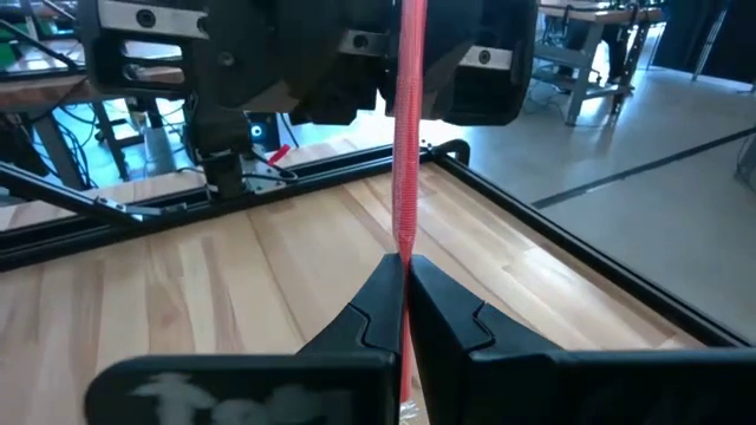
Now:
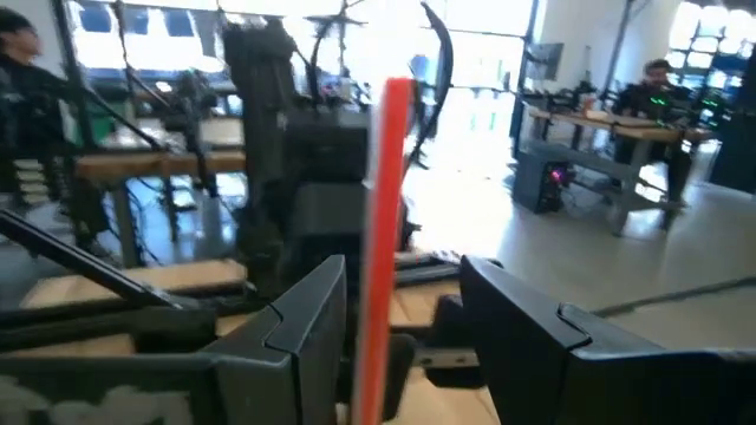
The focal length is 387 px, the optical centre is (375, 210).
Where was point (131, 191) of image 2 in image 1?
[61, 124]
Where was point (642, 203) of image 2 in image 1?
[594, 91]
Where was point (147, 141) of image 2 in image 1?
[62, 61]
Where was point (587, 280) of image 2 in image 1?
[543, 169]
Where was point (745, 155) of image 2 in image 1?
[689, 33]
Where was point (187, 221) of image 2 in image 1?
[135, 157]
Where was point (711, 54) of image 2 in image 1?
out of view
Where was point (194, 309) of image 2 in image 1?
[158, 218]
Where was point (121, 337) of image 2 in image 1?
[84, 253]
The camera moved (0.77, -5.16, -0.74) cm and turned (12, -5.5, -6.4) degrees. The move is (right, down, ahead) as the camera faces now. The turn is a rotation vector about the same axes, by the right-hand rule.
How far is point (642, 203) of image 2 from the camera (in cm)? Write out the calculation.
Same point in image 1: (594, 91)
Lens distortion: small
Corrected for the turn = (594, 91) rotated by (-12, 5.5, 6.4) degrees = (645, 198)
Parallax in y = 198 − 203 = -5 px, too small to triangulate
Depth ≈ 306.9 cm
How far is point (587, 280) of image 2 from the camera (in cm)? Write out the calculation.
Same point in image 1: (543, 169)
Lens distortion: small
Corrected for the turn = (543, 169) rotated by (-12, 5.5, 6.4) degrees = (589, 272)
Parallax in y = 272 − 280 = -8 px, too small to triangulate
Depth ≈ 239.3 cm
